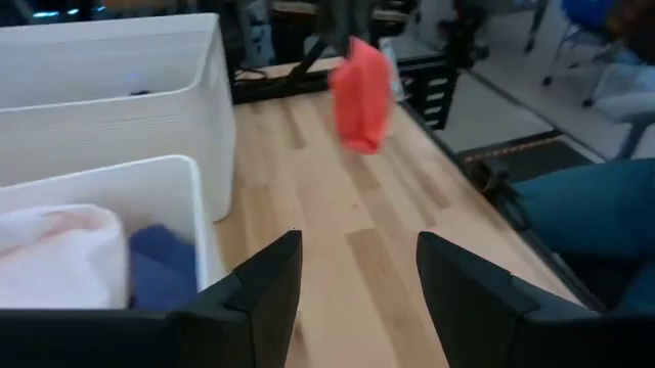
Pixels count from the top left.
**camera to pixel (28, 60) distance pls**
It's about 54.8 centimeters away.

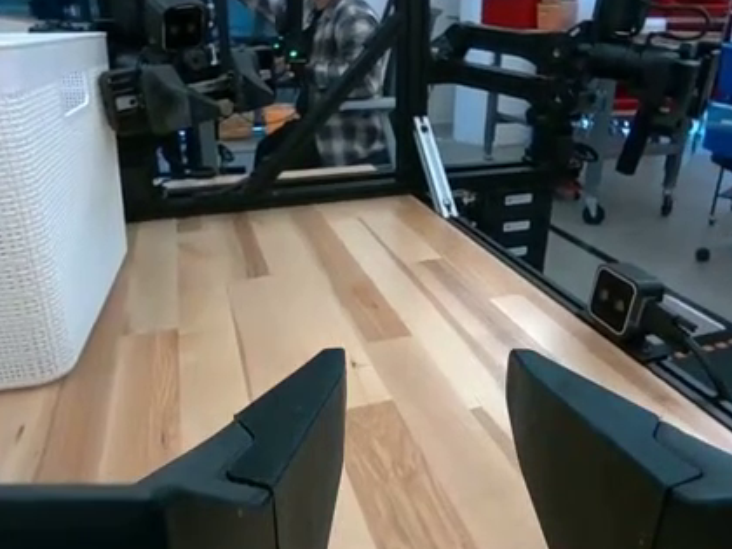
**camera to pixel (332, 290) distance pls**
It's about 55.4 centimeters away.

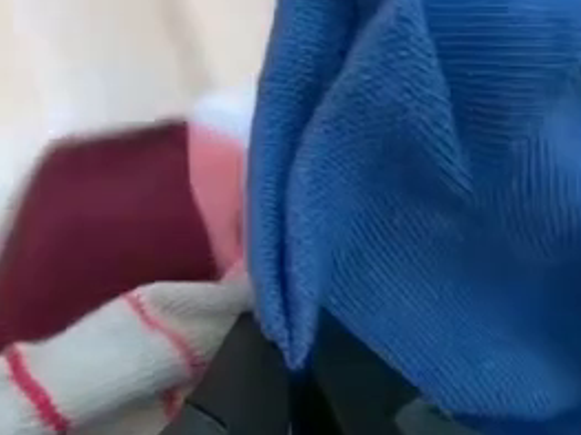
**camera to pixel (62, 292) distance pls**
It's about 13.3 centimeters away.

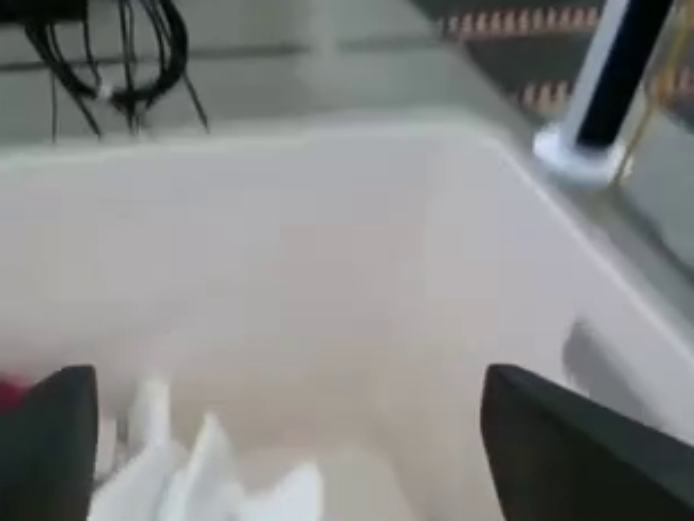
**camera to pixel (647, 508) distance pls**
It's about 7.5 centimeters away.

